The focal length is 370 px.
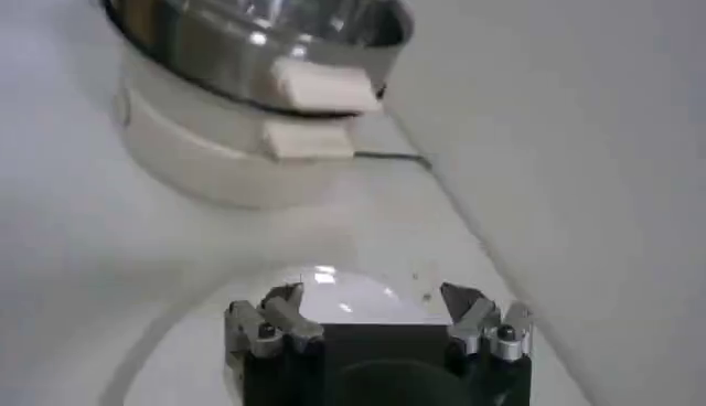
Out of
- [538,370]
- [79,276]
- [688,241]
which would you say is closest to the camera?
[79,276]

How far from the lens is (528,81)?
0.505m

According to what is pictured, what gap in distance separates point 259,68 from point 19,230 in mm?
248

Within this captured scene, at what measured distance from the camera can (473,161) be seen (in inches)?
23.23

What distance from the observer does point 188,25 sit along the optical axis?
0.936 ft

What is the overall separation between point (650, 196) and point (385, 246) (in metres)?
0.300

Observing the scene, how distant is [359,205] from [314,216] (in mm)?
67

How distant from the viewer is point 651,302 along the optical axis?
407 millimetres

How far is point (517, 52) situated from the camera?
0.516 m

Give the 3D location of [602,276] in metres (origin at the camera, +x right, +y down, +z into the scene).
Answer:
(0.302, 0.081, 0.445)

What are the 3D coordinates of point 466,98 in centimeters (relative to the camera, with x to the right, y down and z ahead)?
(17.8, -18.3, 59.9)

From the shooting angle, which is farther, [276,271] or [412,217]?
[412,217]

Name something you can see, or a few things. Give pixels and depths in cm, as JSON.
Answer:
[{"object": "steamer", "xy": [255, 34], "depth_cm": 28.5}]

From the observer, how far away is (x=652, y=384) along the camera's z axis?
411 mm

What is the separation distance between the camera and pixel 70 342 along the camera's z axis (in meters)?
0.274

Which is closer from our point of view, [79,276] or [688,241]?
[79,276]

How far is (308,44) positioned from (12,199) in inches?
11.67

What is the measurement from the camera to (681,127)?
0.369 metres
